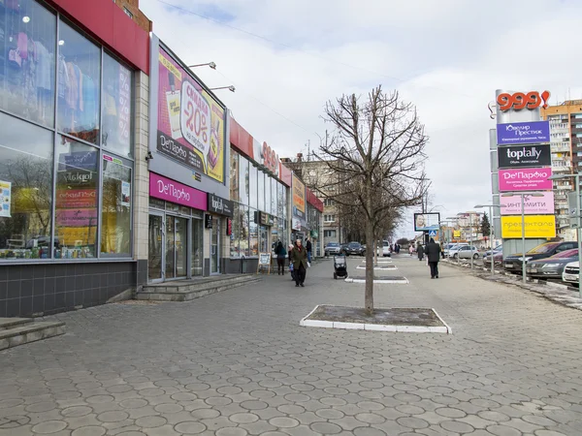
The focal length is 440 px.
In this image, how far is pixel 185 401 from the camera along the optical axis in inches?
157

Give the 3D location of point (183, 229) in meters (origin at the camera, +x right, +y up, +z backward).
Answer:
(-3.70, -0.39, -15.08)

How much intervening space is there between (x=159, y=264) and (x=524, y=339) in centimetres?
993

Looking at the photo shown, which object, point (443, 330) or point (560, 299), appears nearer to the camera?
point (443, 330)

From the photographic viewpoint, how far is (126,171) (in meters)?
11.5

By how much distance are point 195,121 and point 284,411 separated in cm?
1311

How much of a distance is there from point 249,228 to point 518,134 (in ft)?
60.9

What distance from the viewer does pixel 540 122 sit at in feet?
91.1

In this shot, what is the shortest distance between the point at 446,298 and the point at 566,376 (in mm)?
7804

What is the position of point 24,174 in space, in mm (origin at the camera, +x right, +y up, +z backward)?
(-5025, 815, -8234)

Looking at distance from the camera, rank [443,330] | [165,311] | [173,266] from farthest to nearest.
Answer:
[173,266] > [165,311] > [443,330]

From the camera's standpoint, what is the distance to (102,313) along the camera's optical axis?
29.9 feet

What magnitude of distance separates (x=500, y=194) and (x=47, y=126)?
2583 centimetres

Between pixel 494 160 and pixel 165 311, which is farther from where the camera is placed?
pixel 494 160

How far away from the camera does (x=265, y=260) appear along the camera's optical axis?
21750 mm

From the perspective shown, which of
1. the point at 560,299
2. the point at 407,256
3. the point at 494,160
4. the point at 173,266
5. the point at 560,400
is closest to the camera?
the point at 560,400

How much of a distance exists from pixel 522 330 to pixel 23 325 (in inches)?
333

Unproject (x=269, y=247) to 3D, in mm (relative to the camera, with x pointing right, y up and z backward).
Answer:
(-1297, -1759, -25938)

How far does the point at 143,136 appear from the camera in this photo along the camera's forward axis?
1203 centimetres

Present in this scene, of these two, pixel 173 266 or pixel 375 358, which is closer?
pixel 375 358

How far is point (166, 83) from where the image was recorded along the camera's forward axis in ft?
43.8

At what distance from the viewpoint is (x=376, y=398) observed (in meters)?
4.20

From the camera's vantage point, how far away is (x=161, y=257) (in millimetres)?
13367
